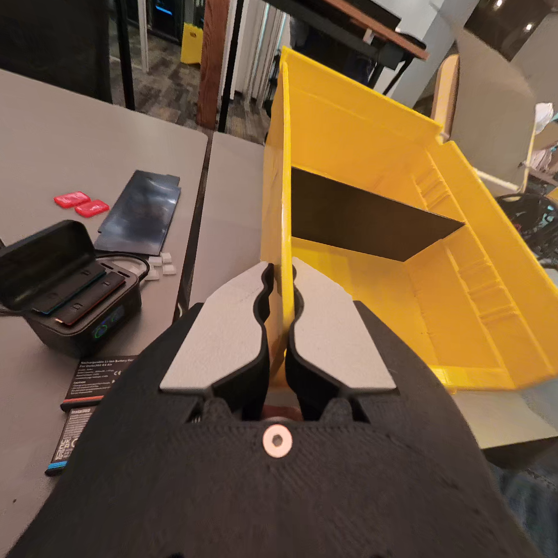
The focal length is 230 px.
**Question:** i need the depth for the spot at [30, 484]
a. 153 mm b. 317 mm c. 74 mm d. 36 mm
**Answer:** a

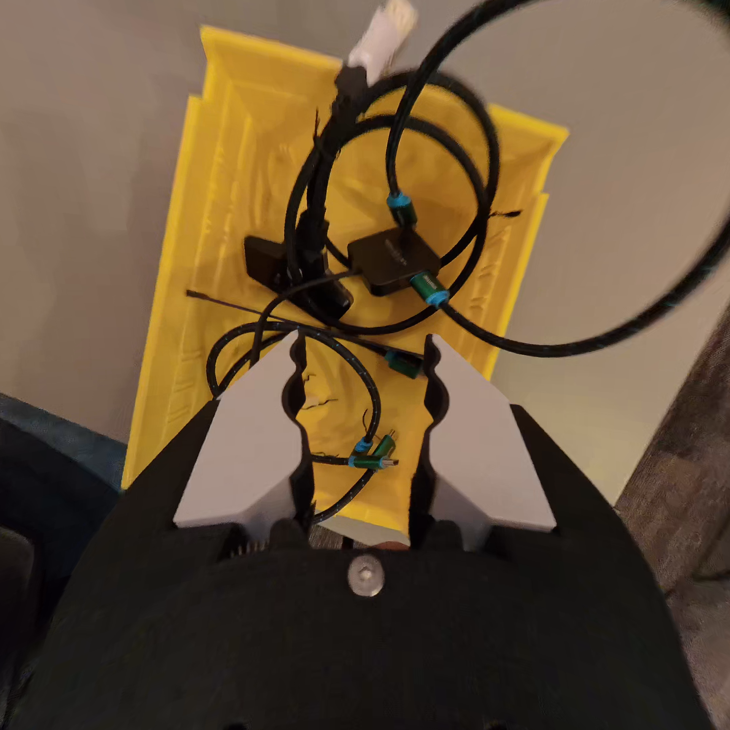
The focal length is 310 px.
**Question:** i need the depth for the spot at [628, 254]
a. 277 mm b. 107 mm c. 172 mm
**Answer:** a

